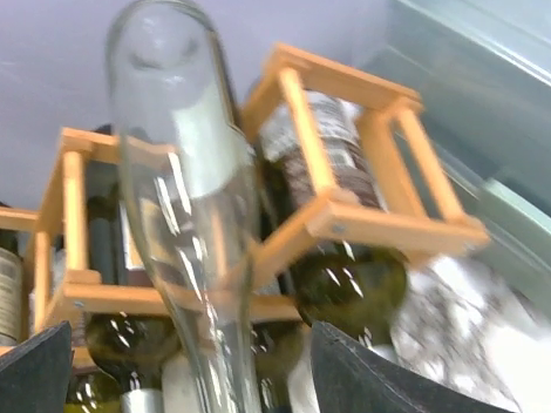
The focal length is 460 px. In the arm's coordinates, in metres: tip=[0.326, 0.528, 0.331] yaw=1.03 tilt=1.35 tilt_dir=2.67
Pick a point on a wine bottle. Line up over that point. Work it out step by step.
Wine bottle: at (129, 346)
Spot straight below the gripper: (254, 397)
Error right in the image: about -0.091 m
Error up in the image: about 0.048 m
Image right, in the arm's axes = (cos(yaw), sin(yaw)) = (cos(1.03), sin(1.03)) = (0.515, 0.857)
Image up, in the arm's axes = (-sin(yaw), cos(yaw)) = (-0.857, 0.515)
Move = error right * image right + error up * image up = -0.091 * (0.515, 0.857) + 0.048 * (-0.857, 0.515) = (-0.088, -0.053) m
Goal = tip + move = (0.326, 0.528) + (-0.088, -0.053) = (0.238, 0.475) m
Length of the move = sqrt((-0.088)^2 + (-0.053)^2) = 0.103 m
Lined up to begin with (within 0.02 m)? 0.103 >= 0.02, so no
